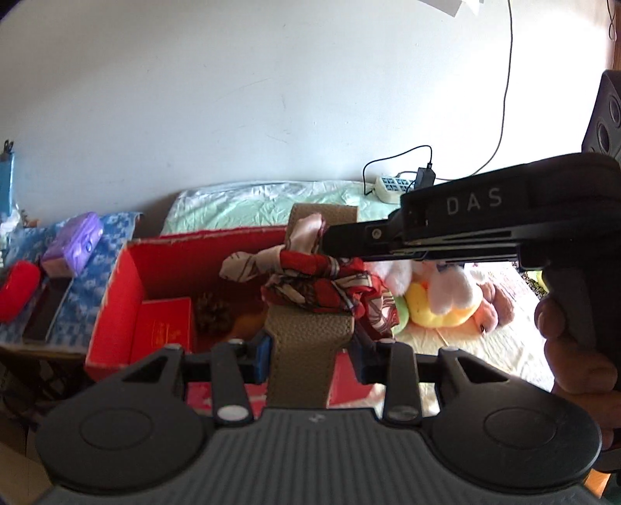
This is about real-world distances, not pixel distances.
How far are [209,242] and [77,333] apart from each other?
1.011 feet

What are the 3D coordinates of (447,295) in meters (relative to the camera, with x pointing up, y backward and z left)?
(-0.050, -0.366, -0.175)

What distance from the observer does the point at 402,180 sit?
792 mm

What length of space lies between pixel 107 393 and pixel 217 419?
33 mm

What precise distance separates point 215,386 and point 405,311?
35.5cm

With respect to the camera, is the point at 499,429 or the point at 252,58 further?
the point at 252,58

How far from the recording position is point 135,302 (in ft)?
1.112

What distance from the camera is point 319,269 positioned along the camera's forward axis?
0.135 m

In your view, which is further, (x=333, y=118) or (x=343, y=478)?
(x=333, y=118)

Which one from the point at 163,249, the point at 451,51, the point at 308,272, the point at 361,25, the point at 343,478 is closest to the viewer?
the point at 343,478

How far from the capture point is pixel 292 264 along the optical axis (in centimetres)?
13.5

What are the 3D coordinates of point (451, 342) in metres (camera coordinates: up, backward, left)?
(-0.135, -0.416, -0.213)

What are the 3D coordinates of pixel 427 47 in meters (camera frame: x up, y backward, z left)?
(0.573, -0.590, -0.293)

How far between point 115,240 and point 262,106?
476 mm

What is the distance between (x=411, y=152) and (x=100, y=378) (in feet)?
2.894

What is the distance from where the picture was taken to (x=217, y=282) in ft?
1.338

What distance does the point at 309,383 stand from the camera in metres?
0.127

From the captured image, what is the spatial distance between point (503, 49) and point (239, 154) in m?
0.898

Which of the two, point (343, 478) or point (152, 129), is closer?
point (343, 478)

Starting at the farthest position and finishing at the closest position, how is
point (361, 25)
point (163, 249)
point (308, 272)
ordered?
point (361, 25), point (163, 249), point (308, 272)

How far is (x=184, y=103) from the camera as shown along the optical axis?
1.890 feet

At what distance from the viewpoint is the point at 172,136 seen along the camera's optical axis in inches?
24.43

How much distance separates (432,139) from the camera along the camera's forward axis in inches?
30.66
